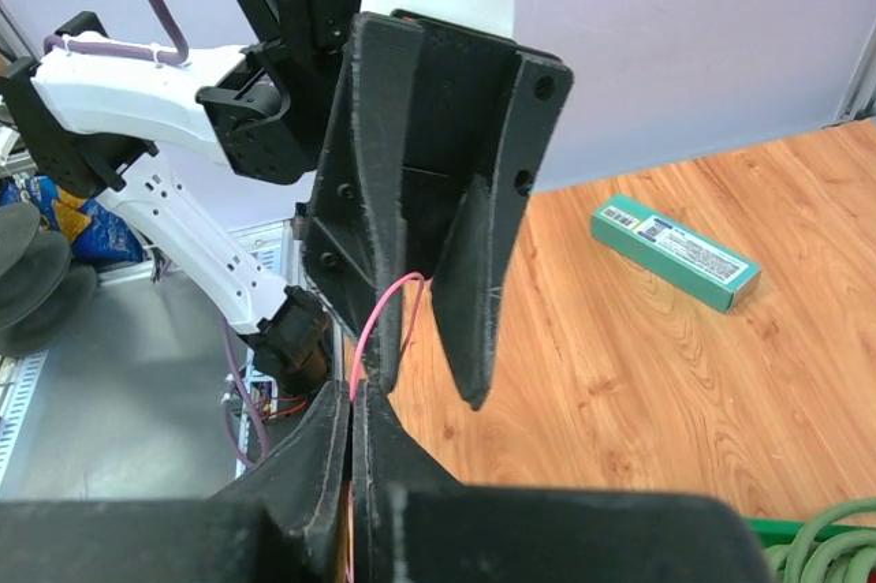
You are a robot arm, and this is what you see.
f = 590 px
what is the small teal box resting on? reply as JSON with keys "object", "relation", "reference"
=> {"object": "teal box", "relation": "on", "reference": "wooden tabletop"}
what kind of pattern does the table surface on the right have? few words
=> wood grain
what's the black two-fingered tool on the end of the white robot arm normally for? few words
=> gripping and holding objects
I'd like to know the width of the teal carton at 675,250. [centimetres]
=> Edge to edge, the teal carton at 675,250 spans 6.1 centimetres.
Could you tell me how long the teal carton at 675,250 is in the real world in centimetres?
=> From one end to the other, the teal carton at 675,250 is roughly 19.1 centimetres.
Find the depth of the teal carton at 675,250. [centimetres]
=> The teal carton at 675,250 has a depth from the camera of 65.4 centimetres.
